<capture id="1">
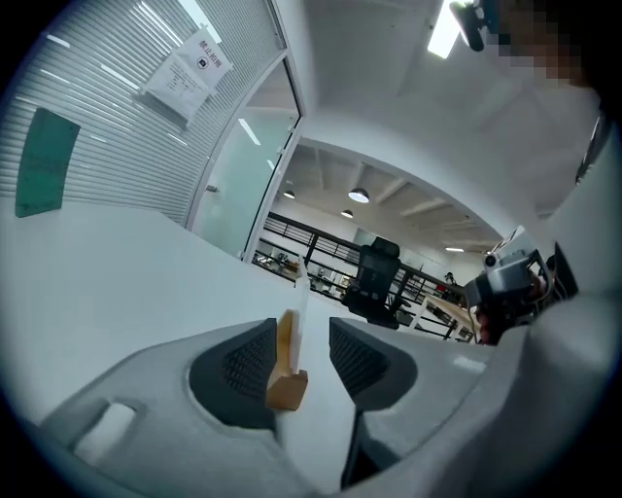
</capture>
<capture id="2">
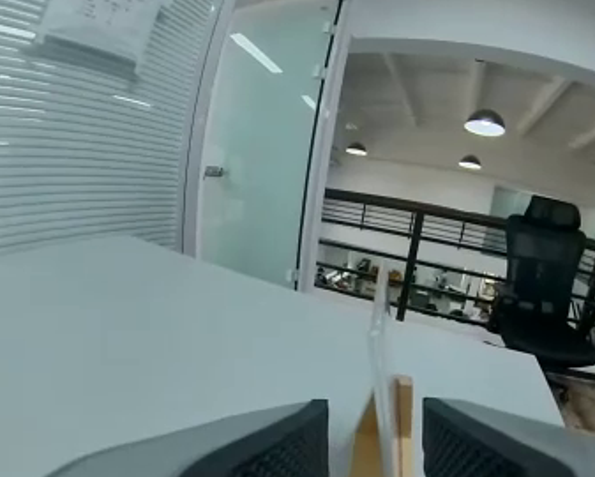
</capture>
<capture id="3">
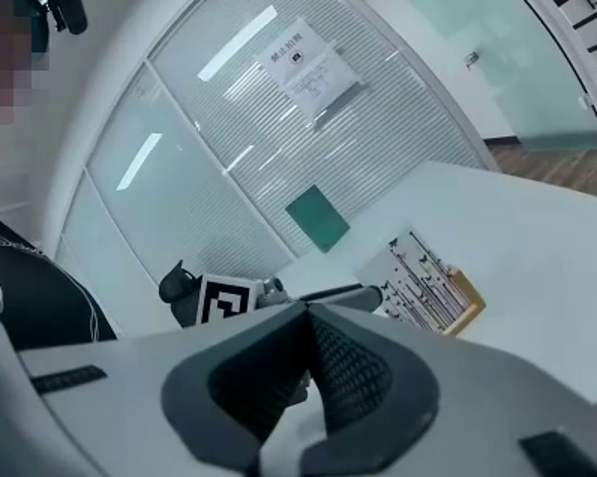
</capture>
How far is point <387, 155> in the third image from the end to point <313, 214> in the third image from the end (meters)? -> 4.06 m
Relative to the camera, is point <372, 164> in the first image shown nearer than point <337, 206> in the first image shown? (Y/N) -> Y
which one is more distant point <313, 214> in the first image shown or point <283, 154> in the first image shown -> point <313, 214> in the first image shown
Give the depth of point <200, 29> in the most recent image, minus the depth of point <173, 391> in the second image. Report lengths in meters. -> 0.74 m
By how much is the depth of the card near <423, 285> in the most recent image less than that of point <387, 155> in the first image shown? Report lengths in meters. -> 1.43 m
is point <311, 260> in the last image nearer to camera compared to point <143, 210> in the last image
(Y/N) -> Y
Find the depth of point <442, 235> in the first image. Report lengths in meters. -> 5.07 m
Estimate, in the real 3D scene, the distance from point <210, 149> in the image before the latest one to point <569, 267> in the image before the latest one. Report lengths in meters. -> 2.71 m
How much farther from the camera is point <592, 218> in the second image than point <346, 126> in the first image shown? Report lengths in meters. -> 1.65 m
